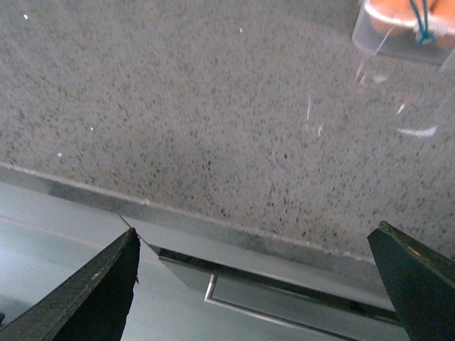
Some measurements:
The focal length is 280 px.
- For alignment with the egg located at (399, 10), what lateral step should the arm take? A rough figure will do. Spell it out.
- one hundred twenty millimetres right
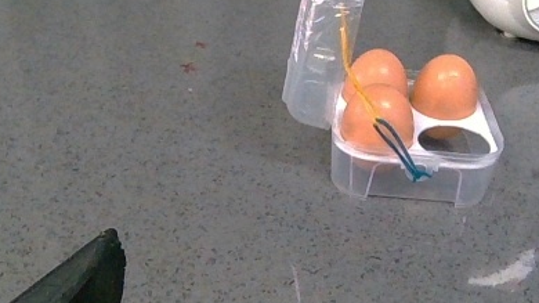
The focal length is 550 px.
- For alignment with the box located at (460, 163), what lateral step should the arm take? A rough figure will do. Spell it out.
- eighty millimetres right
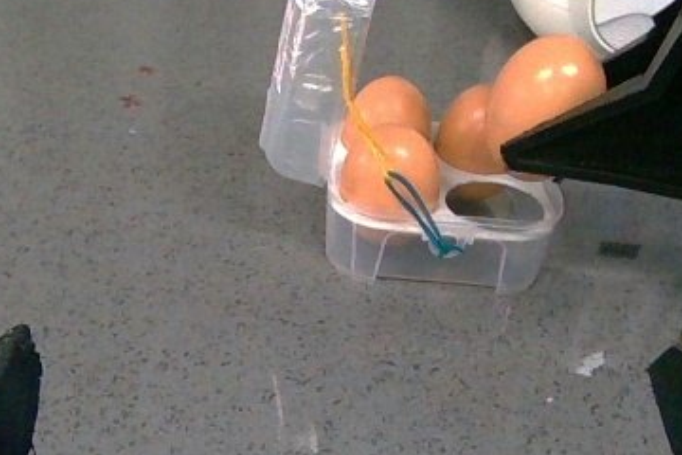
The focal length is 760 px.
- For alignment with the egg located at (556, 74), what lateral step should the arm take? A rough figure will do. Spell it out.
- ninety-five millimetres right
